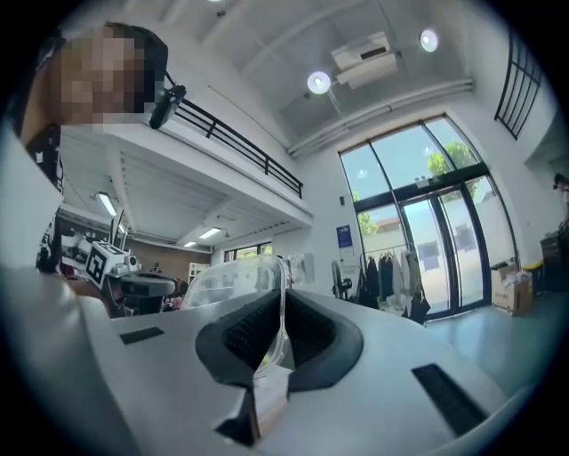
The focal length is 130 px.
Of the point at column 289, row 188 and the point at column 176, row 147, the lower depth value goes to the point at column 176, row 147.
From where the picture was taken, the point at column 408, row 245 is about 7.1 feet away.
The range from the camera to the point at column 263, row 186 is 7.4 feet.
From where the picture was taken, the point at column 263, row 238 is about 14.8 feet away.
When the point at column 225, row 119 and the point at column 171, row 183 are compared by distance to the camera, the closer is the point at column 171, row 183.
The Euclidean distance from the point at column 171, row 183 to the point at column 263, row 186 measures 5.6 feet.
